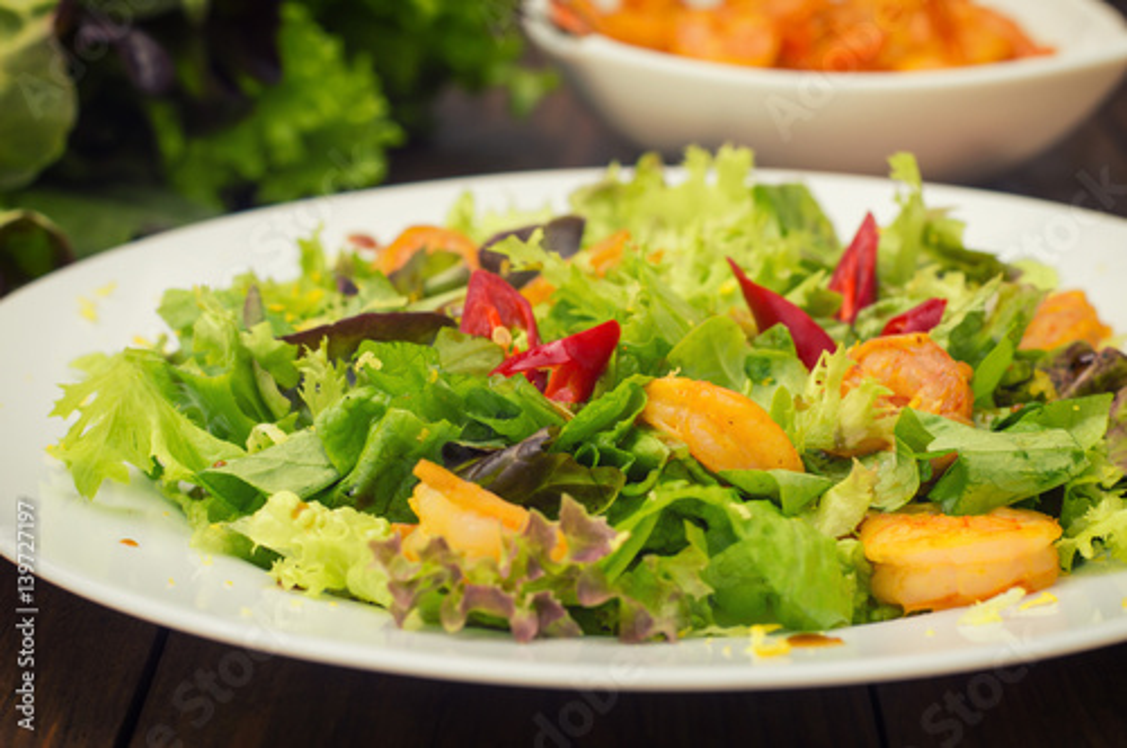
Physically, the fried shrimp seen at 959,555 is about 4.3cm in length.
Measured across, the fried shrimp seen at 959,555 comes to 2.0cm.
